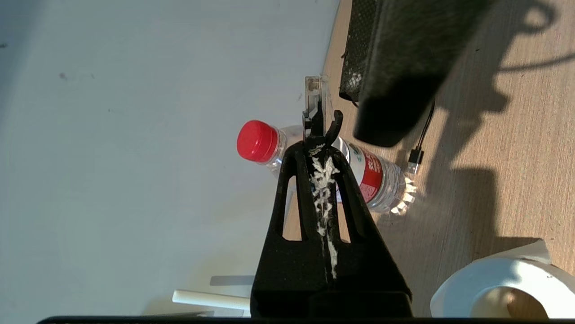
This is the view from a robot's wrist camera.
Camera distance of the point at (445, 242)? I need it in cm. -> approximately 31.0 centimeters
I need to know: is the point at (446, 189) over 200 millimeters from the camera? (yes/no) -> yes
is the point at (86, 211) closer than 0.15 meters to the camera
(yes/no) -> no
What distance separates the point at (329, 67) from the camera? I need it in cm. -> approximately 51.4 centimeters
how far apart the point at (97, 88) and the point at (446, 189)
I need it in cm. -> approximately 39.6 centimeters
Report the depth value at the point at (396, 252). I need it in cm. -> approximately 34.8 centimeters
